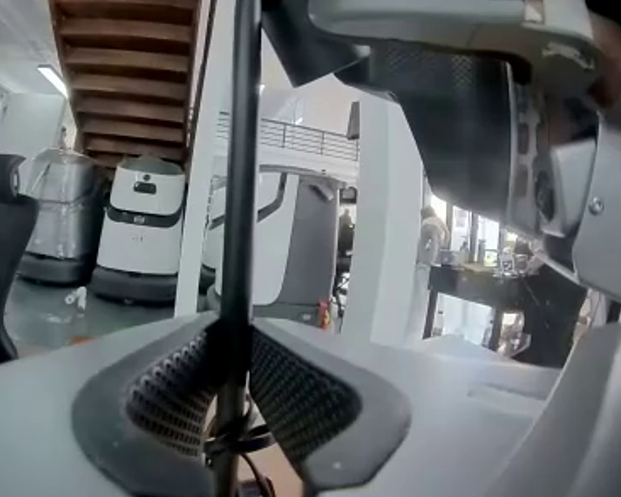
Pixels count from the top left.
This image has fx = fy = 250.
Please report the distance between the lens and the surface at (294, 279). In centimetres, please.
Around 154.6 centimetres.
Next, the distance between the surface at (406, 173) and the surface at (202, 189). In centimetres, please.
Around 96.0 centimetres.
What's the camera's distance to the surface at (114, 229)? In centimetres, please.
Around 145.3 centimetres.
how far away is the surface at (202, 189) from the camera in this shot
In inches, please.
Around 41.2 inches.
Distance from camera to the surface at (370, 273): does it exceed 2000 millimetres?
No.
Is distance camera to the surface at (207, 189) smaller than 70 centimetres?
No.
